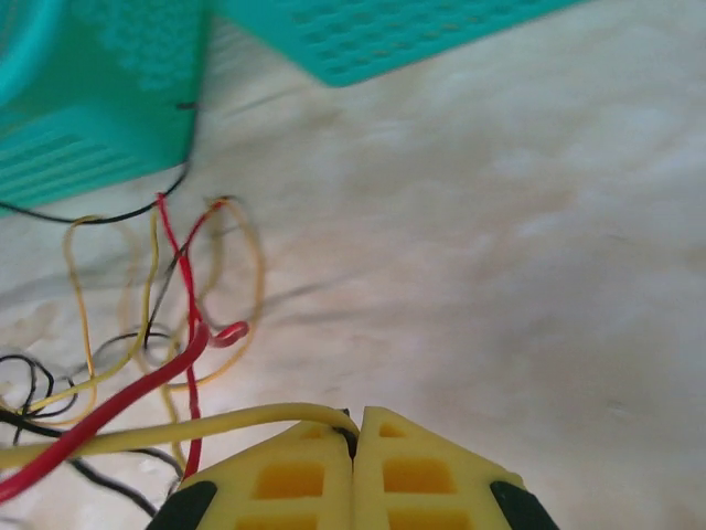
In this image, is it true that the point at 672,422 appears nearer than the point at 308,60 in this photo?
Yes

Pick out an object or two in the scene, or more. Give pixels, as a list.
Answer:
- yellow cable (167, 434)

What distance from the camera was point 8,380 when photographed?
260mm

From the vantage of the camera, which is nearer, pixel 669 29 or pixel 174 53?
pixel 669 29

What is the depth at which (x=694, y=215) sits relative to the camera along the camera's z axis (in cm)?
14.8

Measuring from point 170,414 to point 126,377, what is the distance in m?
0.037

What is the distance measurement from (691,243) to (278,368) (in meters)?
0.164

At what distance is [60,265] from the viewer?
0.897 feet

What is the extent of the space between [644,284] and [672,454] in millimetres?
54

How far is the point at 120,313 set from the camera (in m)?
0.240

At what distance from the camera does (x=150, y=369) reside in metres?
0.221

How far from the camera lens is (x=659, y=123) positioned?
16.2 cm

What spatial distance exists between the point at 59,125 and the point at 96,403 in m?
0.140

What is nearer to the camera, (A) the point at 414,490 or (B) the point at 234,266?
(A) the point at 414,490

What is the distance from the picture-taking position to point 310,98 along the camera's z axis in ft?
0.763

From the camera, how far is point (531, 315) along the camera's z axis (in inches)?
6.27

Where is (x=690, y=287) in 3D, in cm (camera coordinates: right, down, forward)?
(11.2, 0.6, 14.3)

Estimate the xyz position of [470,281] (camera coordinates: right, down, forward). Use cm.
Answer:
(4.6, 0.4, 17.2)
